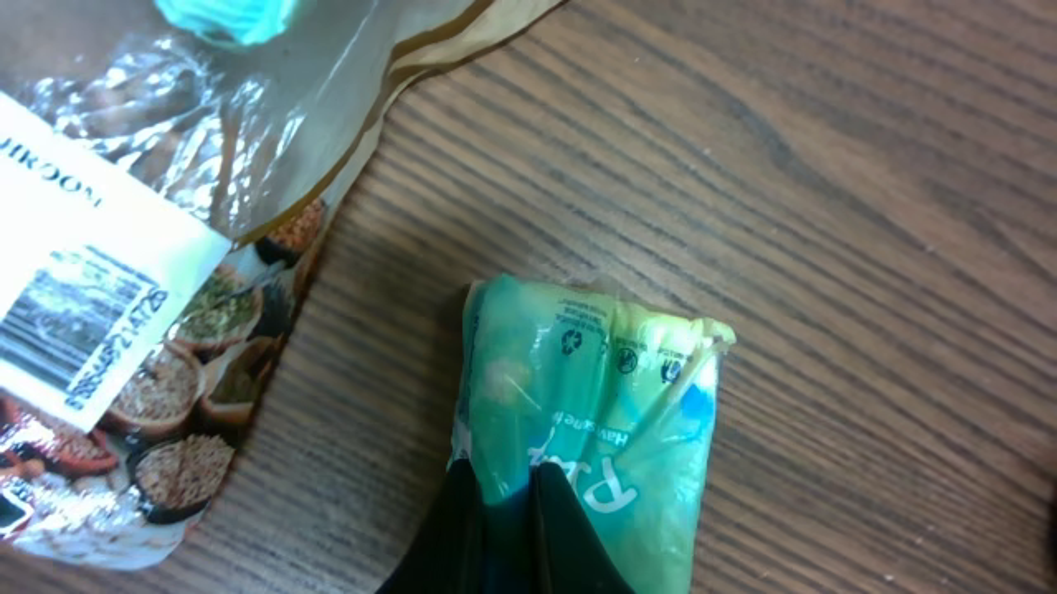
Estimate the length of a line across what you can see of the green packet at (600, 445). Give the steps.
True size ~ 4.7 cm
Endpoints: (456, 420), (705, 464)
Size in pixels = sqrt((705 - 456)**2 + (464 - 420)**2) = 253 px
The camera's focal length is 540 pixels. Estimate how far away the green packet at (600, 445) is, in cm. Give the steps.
Distance from the camera = focal length * true size / size in pixels = 540 * 4.7 / 253 = 10.0 cm
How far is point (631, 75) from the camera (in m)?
0.120
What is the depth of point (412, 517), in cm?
11.1
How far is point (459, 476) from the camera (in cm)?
8.4
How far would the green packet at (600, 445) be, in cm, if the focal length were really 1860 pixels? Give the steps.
Distance from the camera = focal length * true size / size in pixels = 1860 * 4.7 / 253 = 34.6 cm
